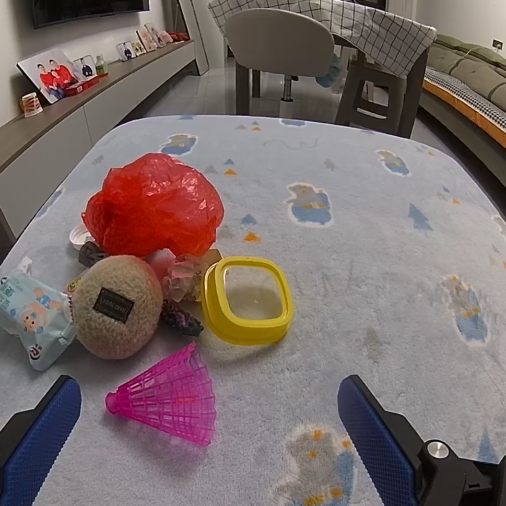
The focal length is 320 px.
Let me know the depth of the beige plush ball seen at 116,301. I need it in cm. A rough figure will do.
It's about 21 centimeters away.
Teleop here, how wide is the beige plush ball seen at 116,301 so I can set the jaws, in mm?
Something like 64 millimeters.
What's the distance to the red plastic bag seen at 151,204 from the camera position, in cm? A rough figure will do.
21 centimeters, roughly.
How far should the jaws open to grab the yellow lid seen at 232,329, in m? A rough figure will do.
Something like 0.07 meters.
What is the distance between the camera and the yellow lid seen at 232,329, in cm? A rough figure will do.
22 centimeters or so.
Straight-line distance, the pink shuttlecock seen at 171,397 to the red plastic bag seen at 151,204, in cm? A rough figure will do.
It comes to 13 centimeters.
